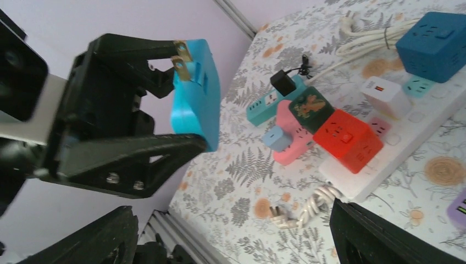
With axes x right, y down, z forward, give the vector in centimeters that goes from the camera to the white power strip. (26.8, -3.6, 30.9)
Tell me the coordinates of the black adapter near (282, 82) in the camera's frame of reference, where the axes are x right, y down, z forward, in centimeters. (10.3, -11.0, 50.3)
